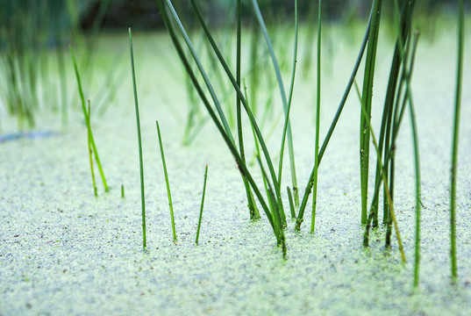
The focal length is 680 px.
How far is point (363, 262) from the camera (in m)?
0.96
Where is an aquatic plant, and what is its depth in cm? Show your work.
Location: (139, 141)
Edges: (129, 29), (145, 247)
Size in pixels = √((145 - 129)² + (247 - 29)²) = 219 px
Real size ≈ 32.0 cm
Distance from the camera = focal length × real size / size in pixels = 680 × 32.0 / 219 = 99.4 cm
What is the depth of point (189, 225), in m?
1.13
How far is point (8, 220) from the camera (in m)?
1.18
